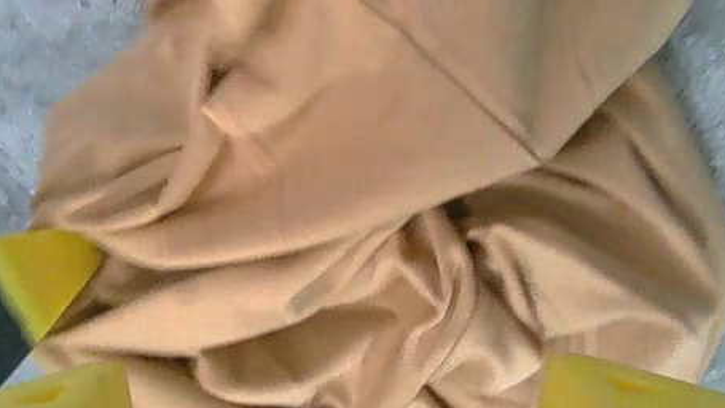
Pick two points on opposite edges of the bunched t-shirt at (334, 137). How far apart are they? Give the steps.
Real size ≈ 21.3 cm
Edges: (47, 137), (693, 137)
Size in the image = 693 − 47 = 646 px
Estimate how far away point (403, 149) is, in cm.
16.2
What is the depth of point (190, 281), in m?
0.189
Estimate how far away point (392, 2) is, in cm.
16.3
